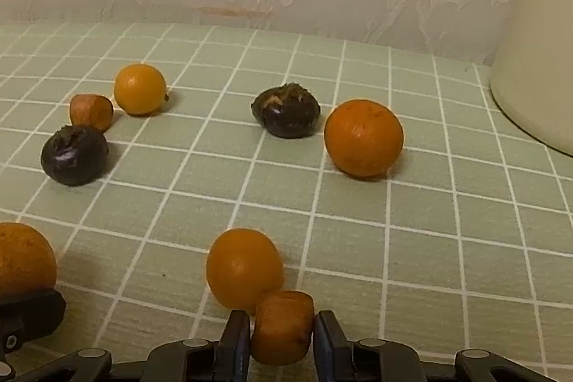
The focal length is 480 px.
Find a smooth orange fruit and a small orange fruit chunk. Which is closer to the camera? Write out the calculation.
Smooth orange fruit: at (365, 138), depth: about 23.8 cm
Small orange fruit chunk: at (283, 315), depth: about 13.9 cm
Comparison: 13.9 < 23.8
Answer: small orange fruit chunk
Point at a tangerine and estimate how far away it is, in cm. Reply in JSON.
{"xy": [140, 86], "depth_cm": 27.8}
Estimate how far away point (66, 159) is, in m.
0.23
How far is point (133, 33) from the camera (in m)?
0.38
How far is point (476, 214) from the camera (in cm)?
24.3
